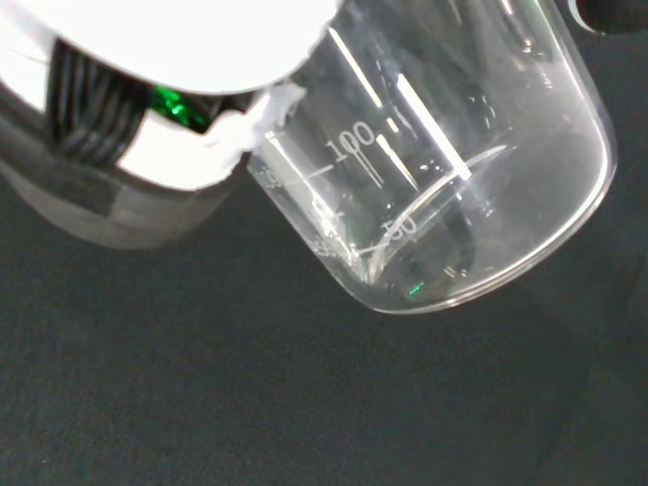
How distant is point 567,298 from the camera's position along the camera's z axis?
0.316m

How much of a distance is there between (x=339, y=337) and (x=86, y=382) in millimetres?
105

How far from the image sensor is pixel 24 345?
232 mm

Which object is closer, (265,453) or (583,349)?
(265,453)

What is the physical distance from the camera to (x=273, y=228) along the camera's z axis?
265 millimetres

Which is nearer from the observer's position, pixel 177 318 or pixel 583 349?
pixel 177 318

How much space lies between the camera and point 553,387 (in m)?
0.312

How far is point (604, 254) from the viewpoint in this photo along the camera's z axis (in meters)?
0.324

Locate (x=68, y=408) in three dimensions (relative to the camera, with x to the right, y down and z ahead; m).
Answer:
(-0.098, 0.062, 0.236)

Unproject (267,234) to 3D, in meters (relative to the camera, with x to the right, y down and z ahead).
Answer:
(-0.025, -0.004, 0.264)

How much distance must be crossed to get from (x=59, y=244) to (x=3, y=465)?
83 mm

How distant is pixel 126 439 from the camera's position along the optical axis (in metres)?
0.243

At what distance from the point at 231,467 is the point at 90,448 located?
56 mm

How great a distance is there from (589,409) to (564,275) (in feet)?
0.230

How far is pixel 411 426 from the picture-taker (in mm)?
285

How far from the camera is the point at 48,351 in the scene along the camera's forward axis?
23.4 centimetres

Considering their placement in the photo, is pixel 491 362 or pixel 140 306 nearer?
pixel 140 306
